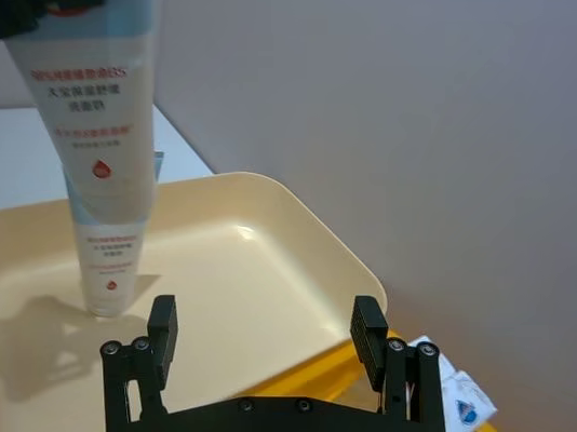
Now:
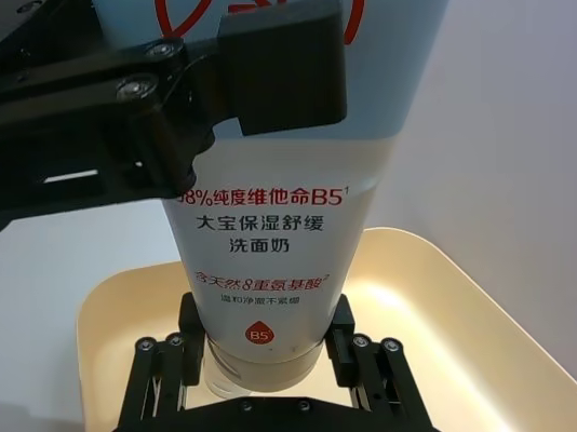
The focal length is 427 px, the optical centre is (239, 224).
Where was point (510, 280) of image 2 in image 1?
[331, 206]
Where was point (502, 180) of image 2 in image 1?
[322, 126]
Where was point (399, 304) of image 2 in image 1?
[258, 238]
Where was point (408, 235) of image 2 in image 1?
[261, 179]
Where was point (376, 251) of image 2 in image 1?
[236, 193]
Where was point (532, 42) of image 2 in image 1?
[333, 15]
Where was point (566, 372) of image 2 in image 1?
[367, 270]
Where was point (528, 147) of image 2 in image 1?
[336, 98]
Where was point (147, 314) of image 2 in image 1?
[27, 253]
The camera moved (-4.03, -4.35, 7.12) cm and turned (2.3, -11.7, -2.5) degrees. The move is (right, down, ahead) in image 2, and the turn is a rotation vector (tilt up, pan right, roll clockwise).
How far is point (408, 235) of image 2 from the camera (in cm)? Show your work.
Match in image 1: (261, 179)
Lens distortion: small
Without the rotation = (261, 179) rotated by (-2.3, 11.7, 2.5) degrees = (352, 198)
Shift in x = 352 - 408 = -56 px
Pixels from centre = 352 - 239 = 113 px
Depth = (focal length * move right - pixels from centre * move ahead) / shift = (427 * (-4.03) - 113 * 7.12) / (-56) = (-1720.81 - 804.56) / (-56) = -2525.37 / (-56) = 45.1 cm
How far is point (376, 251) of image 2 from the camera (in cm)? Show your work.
Match in image 1: (236, 193)
Lens distortion: small
Without the rotation = (236, 193) rotated by (-2.3, 11.7, 2.5) degrees = (325, 212)
Shift in x = 325 - 376 = -51 px
Pixels from centre = 325 - 239 = 86 px
Depth = (focal length * move right - pixels from centre * move ahead) / shift = (427 * (-4.03) - 86 * 7.12) / (-51) = (-1720.81 - 612.32) / (-51) = -2333.13 / (-51) = 45.7 cm
